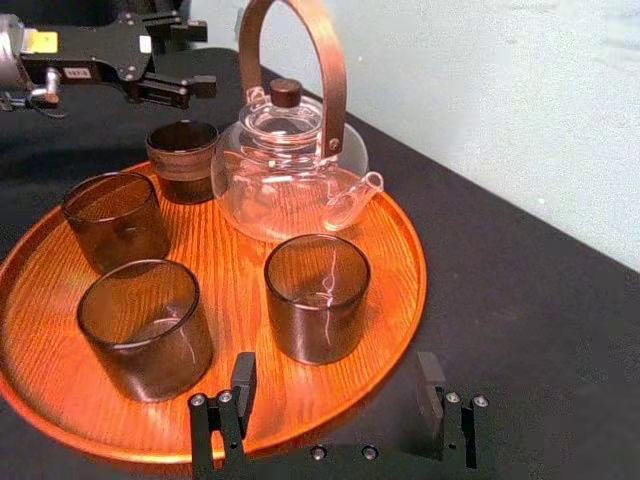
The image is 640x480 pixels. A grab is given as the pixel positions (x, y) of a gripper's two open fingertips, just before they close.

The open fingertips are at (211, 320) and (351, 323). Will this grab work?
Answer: No

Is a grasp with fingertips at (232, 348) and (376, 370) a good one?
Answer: No

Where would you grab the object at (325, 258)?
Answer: [[250, 296], [383, 299]]

